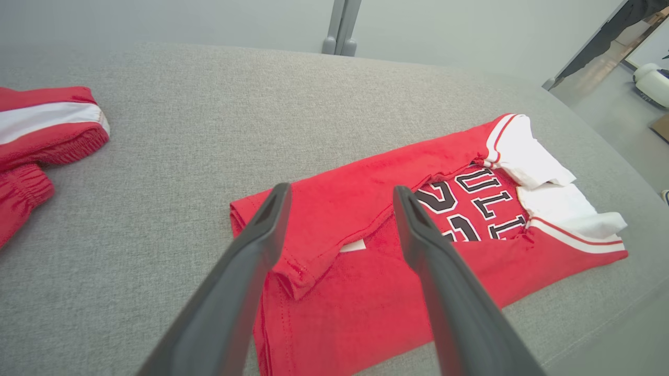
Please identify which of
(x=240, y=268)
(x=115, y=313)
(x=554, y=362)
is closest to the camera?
(x=240, y=268)

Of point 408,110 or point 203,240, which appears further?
point 408,110

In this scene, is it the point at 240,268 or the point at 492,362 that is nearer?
the point at 492,362

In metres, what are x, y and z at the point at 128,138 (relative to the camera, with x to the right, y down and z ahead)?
(-0.192, -0.038, 0.233)

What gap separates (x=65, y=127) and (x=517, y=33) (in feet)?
4.083

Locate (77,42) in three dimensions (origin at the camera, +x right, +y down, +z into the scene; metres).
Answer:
(-0.338, -0.180, 0.317)

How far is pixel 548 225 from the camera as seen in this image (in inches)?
10.66

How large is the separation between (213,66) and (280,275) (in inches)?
11.43

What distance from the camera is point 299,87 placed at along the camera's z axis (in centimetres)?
33.8

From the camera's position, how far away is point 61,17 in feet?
1.793

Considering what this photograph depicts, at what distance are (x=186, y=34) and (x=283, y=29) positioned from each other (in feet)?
0.840

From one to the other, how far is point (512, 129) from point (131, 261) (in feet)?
1.502

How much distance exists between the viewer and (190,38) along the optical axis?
0.663m

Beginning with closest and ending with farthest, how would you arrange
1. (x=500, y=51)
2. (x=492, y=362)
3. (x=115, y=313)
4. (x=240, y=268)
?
(x=492, y=362)
(x=240, y=268)
(x=115, y=313)
(x=500, y=51)

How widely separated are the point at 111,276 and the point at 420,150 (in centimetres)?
30.2

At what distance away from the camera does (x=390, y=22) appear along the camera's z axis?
78.0cm

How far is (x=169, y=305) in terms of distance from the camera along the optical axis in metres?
0.168

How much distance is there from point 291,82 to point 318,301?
0.900ft

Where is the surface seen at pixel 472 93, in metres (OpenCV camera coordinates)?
(0.251, -0.154, 0.456)

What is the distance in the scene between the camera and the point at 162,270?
0.178m

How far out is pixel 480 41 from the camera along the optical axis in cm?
90.3

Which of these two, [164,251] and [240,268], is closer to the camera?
[240,268]

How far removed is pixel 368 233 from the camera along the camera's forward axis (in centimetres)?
21.6
